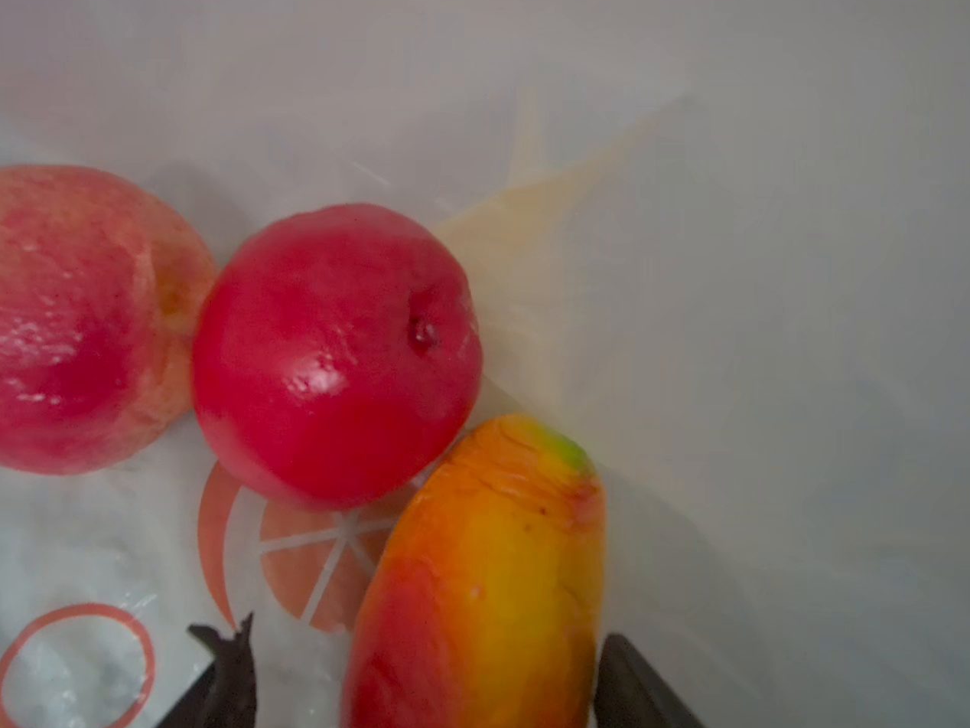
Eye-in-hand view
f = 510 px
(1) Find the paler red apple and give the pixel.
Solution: column 39, row 319
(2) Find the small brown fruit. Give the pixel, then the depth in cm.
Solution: not in view
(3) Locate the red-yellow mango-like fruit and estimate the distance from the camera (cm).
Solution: column 483, row 614, 8.6 centimetres
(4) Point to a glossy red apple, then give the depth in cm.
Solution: column 333, row 357, 9.5 centimetres
